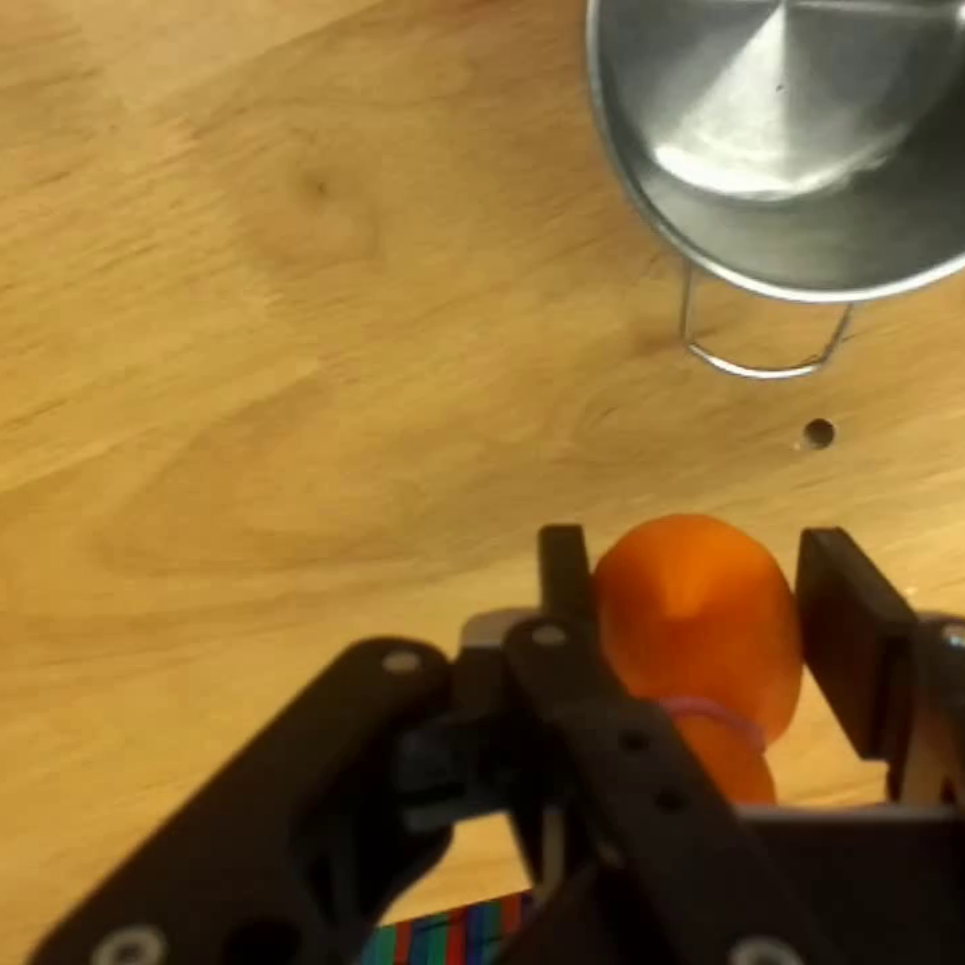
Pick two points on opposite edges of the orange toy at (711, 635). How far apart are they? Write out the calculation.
Actual span: about 3.9 cm
Edges: (621, 536), (790, 721)
Span in pixels = sqrt((790 - 621)^2 + (721 - 536)^2) = 251 px
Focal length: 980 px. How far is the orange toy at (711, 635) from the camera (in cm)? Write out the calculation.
Depth = focal length * actual span / span in pixels = 980 * 3.9 / 251 = 15.2 cm
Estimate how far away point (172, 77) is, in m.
0.232
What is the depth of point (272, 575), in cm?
30.4
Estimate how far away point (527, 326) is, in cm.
26.2
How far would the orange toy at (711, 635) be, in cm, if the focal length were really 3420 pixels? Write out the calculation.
Depth = focal length * actual span / span in pixels = 3420 * 3.9 / 251 = 53.1 cm
